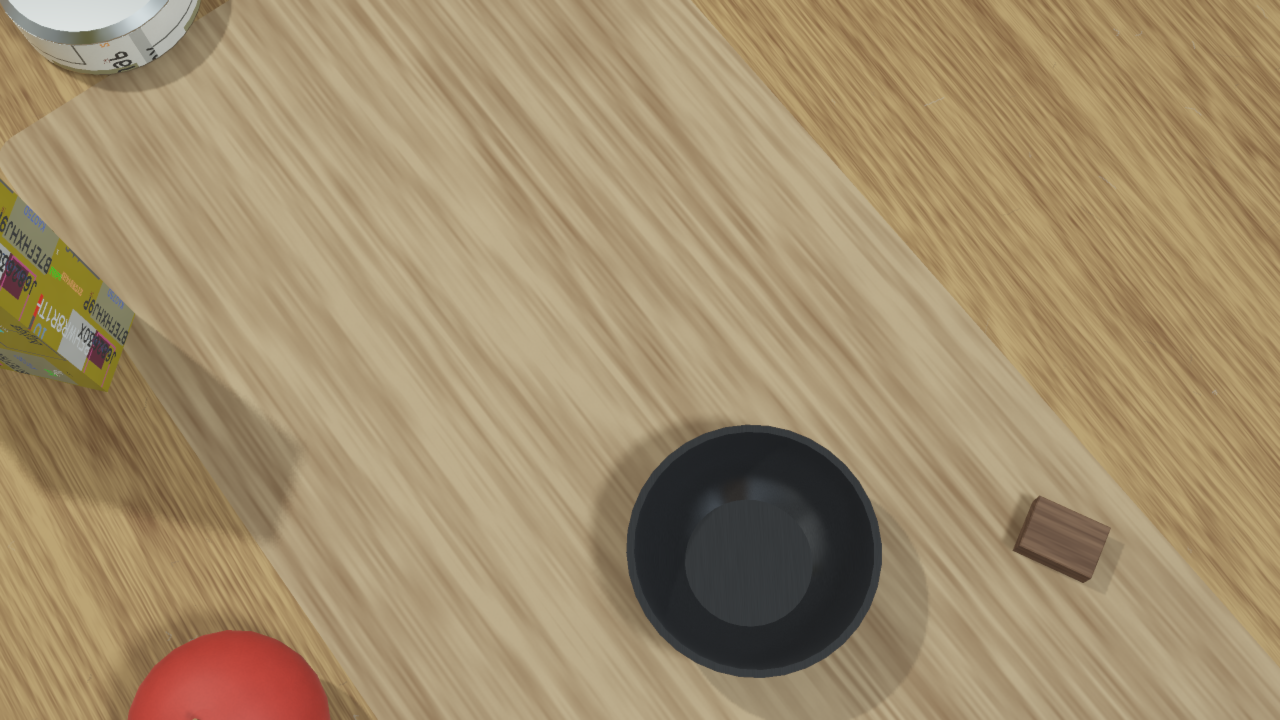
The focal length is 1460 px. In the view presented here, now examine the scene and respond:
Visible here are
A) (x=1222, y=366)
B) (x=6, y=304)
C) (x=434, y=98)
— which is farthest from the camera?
(x=434, y=98)

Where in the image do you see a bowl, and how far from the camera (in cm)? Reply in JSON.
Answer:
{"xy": [754, 551], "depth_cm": 58.8}

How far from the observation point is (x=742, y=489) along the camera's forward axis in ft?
1.95

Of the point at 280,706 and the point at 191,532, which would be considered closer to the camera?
the point at 280,706

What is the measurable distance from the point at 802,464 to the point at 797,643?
70mm

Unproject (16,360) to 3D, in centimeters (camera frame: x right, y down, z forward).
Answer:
(-25.4, 0.0, 59.4)

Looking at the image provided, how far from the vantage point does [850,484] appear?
0.56 m

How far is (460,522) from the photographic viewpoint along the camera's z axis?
0.60m

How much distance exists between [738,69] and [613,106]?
5.9cm

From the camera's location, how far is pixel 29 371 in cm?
61.0

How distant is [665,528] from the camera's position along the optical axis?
58.2 cm

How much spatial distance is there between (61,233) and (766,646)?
35.2 cm

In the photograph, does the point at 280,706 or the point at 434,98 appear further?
the point at 434,98

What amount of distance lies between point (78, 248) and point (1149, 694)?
48.4 cm

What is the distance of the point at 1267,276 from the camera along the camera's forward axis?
2.061ft

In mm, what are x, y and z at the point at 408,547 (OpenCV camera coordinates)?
(-94, 76, 593)

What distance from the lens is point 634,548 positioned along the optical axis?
0.56 meters

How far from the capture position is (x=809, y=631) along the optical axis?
1.865 ft
